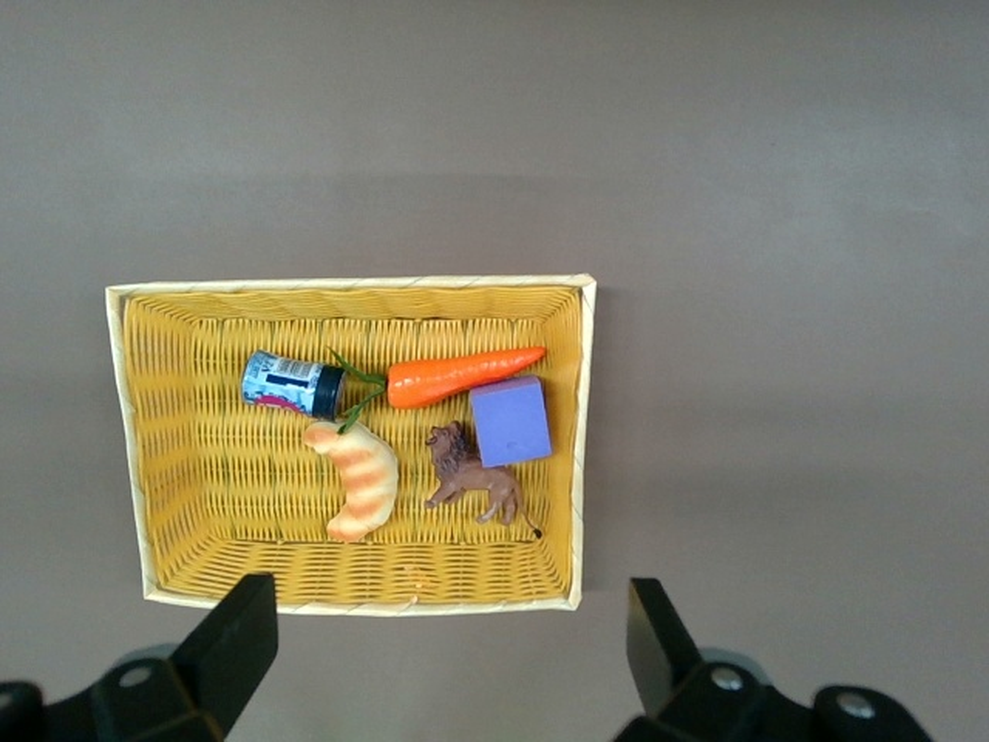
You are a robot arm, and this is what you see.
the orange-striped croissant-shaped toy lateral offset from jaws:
0.103 m to the left
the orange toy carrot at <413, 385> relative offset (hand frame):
0.059 m to the left; 0.008 m up; 0.357 m forward
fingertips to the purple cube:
0.333 m
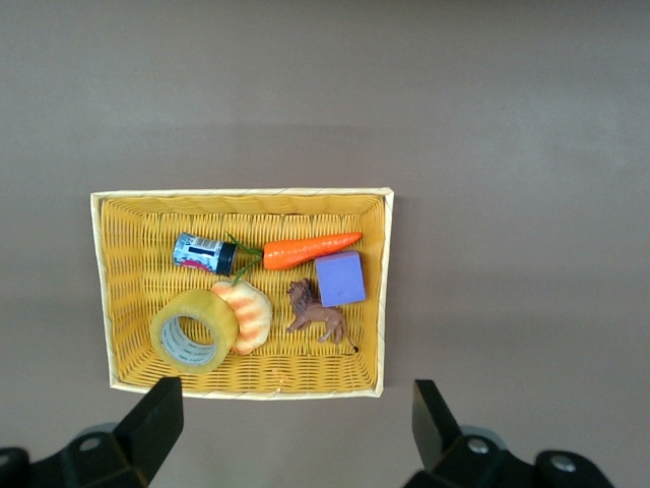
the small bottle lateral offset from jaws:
0.140 m to the left
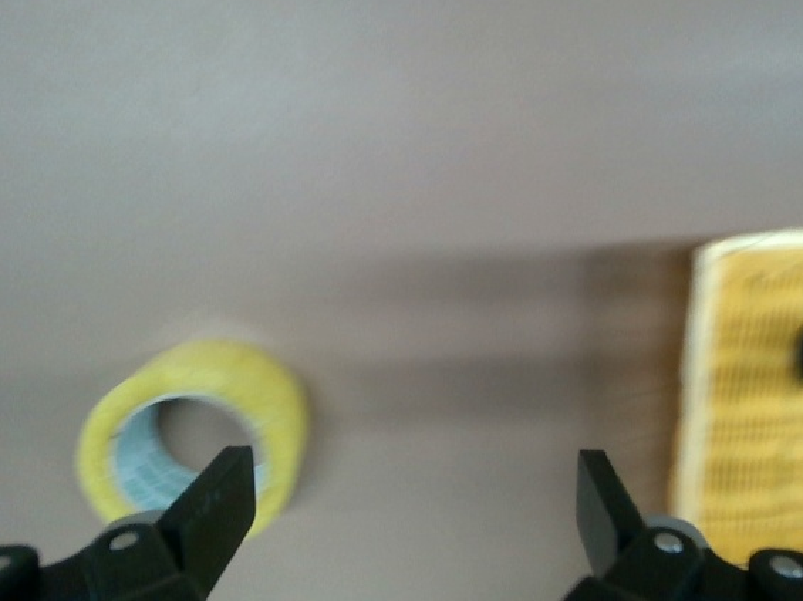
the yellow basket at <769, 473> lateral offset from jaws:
0.229 m to the right
